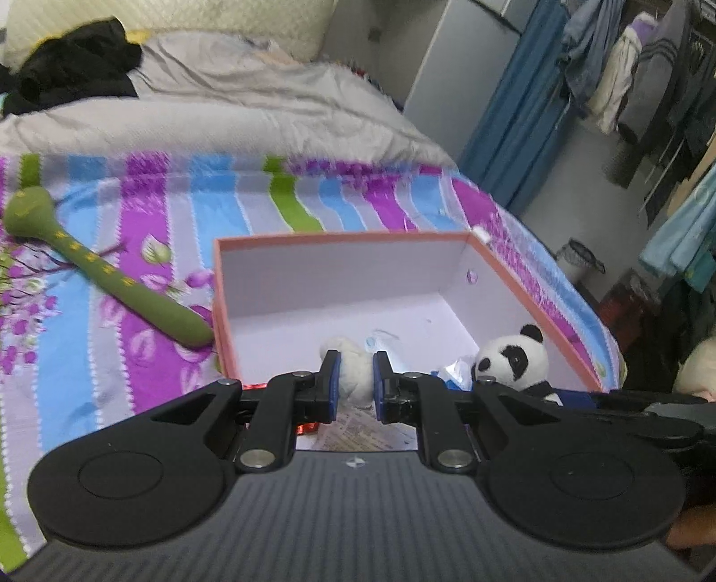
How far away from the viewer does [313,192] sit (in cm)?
59.0

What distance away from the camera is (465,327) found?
46.4 cm

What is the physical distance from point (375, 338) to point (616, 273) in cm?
204.2

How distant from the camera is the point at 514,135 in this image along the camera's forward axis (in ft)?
6.240

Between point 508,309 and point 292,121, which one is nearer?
point 508,309

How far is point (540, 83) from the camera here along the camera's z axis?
164.7 centimetres

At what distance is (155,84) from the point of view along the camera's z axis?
0.642m

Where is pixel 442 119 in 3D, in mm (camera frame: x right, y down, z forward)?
(541, -1031, 1902)

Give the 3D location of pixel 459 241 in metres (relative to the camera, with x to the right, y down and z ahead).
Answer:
(0.138, -0.055, 0.438)

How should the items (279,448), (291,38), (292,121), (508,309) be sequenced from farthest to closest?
(291,38) > (292,121) > (508,309) > (279,448)

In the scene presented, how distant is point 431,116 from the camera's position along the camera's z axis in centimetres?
184.2

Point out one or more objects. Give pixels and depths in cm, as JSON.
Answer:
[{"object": "green padded mallet", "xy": [102, 276], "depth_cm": 31.3}, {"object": "small white soft toy", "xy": [353, 362], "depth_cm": 14.0}]

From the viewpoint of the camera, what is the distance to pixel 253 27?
128.8 centimetres

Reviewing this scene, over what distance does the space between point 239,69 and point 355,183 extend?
21.18 inches

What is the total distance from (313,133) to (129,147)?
38.7cm

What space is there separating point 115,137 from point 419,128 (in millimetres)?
1805

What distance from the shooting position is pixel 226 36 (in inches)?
30.57

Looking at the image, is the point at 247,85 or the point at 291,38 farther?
the point at 291,38
